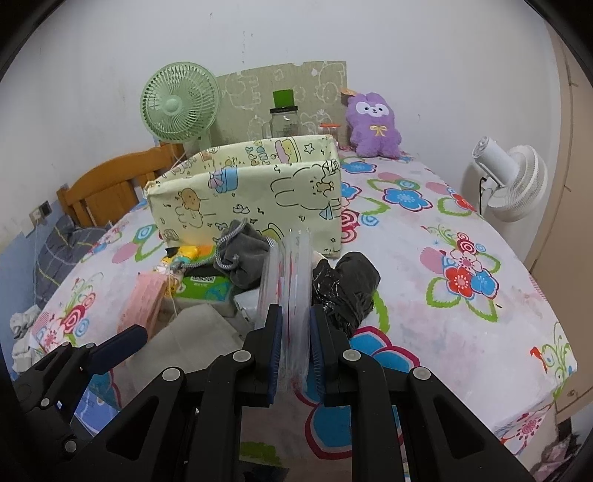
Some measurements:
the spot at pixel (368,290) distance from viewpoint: 0.162 metres
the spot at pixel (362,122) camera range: 0.498 metres
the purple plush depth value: 0.486 metres
